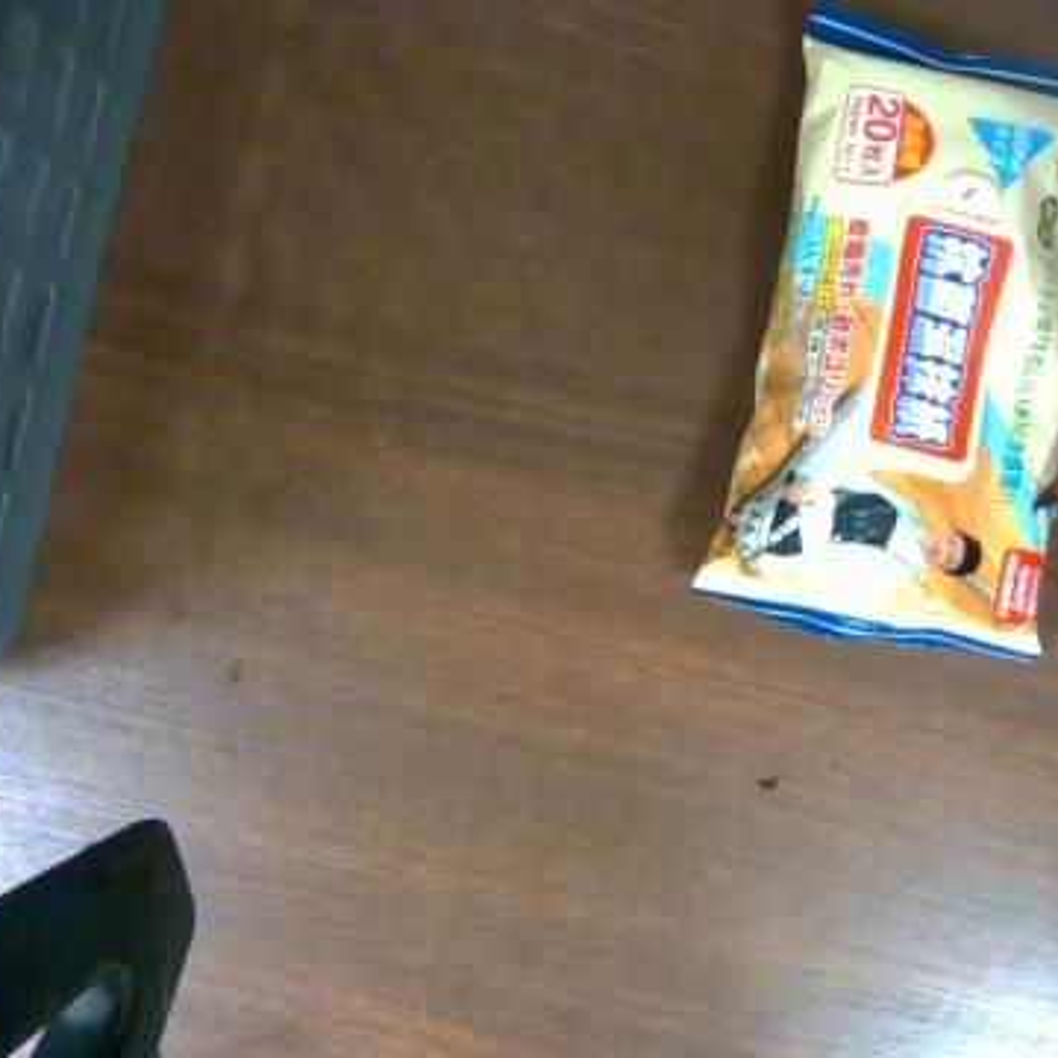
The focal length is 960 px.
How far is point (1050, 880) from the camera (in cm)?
38.7
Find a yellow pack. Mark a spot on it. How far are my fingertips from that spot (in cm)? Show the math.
Where the fingertips would meet: pixel (655, 869), depth ≈ 9.5 cm
Yellow pack: pixel (880, 545), depth ≈ 34.9 cm
Ahead = object depth - fingertip depth = 34.9 - 9.5 = 25.4 cm
Right of the fingertips ≈ 7.9 cm
Down from the fingertips ≈ -2.9 cm
Straight-line distance = √(ahead² + right² + down²) = √(25.4² + 7.9² + (-2.9)²) = 26.8 cm
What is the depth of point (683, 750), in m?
0.383
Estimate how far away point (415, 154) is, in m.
0.378
